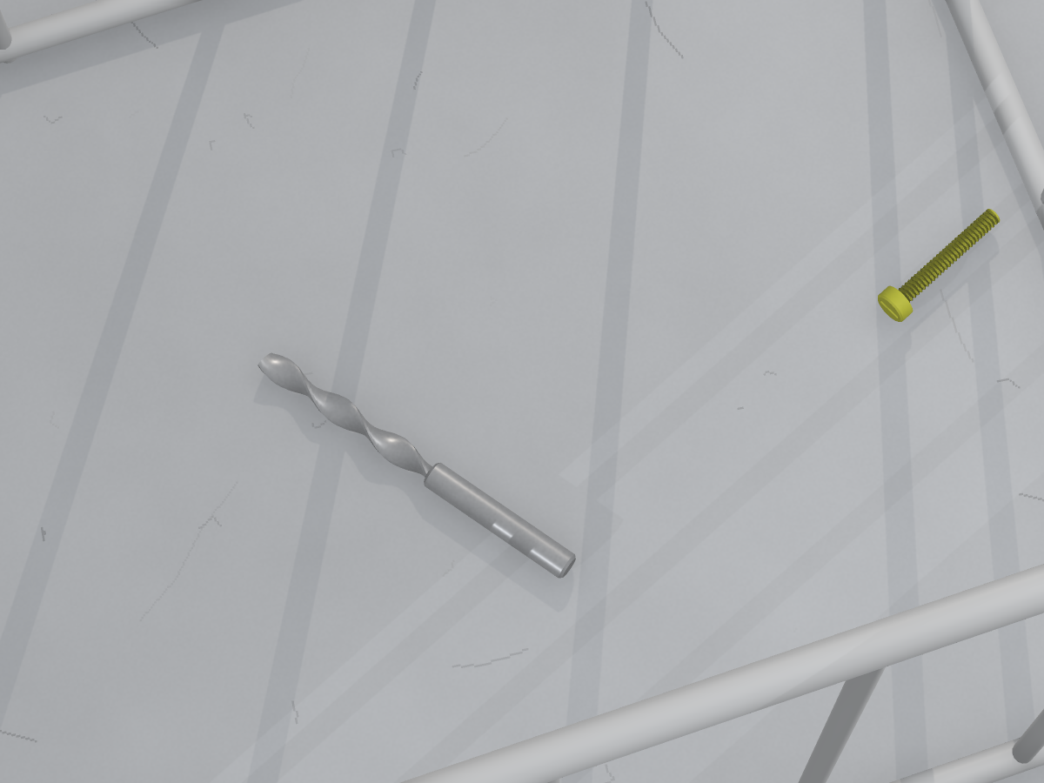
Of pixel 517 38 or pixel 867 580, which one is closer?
pixel 867 580

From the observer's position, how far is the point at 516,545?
1.932ft

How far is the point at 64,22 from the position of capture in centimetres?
62.3

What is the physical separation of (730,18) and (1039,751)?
6.92 inches

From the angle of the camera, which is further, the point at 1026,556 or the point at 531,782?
the point at 1026,556

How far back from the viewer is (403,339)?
608mm

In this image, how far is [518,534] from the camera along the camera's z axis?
0.588 meters

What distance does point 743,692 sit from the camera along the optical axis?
15.76 inches

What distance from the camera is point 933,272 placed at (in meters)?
0.606

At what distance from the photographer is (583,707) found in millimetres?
583

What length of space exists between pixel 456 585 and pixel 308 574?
0.102 ft

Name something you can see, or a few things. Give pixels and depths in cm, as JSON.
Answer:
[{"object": "bolt", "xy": [933, 269], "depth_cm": 60.6}]

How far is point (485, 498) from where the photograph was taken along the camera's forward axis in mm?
591

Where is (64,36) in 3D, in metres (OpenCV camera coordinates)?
(-0.100, -0.078, 0.624)

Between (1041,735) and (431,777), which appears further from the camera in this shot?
(1041,735)

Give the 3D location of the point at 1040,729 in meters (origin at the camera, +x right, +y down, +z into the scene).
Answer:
(0.099, 0.064, 0.541)

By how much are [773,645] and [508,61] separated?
143 millimetres

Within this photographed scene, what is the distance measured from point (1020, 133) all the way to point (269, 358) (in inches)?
6.63
